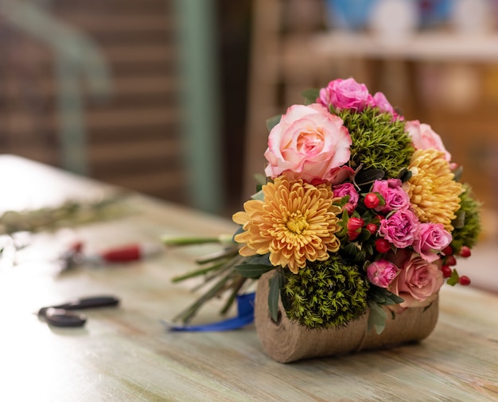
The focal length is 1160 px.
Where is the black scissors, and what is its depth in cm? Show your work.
Pixel: (69, 308)
Endpoints: (38, 316), (118, 299)
Span in pixels = √((118 − 38)² + (316 − 299)²) = 82 px
Actual span ≈ 9.5 cm
Distance from the camera = focal length × actual span / span in pixels = 1160 × 9.5 / 82 = 134.4 cm
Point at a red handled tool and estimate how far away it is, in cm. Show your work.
Pixel: (110, 254)
Endpoints: (61, 258), (163, 249)
Span in pixels = √((163 − 61)² + (258 − 249)²) = 102 px
Actual span ≈ 14.2 cm
Distance from the camera = focal length × actual span / span in pixels = 1160 × 14.2 / 102 = 161.5 cm
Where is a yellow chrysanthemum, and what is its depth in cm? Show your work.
Pixel: (289, 224)
Endpoints: (235, 236), (337, 218)
Span in pixels = √((337 − 235)² + (236 − 218)²) = 104 px
Actual span ≈ 10.0 cm
Distance from the camera = focal length × actual span / span in pixels = 1160 × 10.0 / 104 = 111.5 cm
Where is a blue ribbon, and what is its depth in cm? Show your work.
Pixel: (225, 323)
Endpoints: (168, 329), (254, 309)
Span in pixels = √((254 − 168)² + (329 − 309)²) = 88 px
Actual span ≈ 10.0 cm
Distance from the camera = focal length × actual span / span in pixels = 1160 × 10.0 / 88 = 131.8 cm
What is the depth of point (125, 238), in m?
1.765
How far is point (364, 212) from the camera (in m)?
1.150
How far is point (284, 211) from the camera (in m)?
1.127
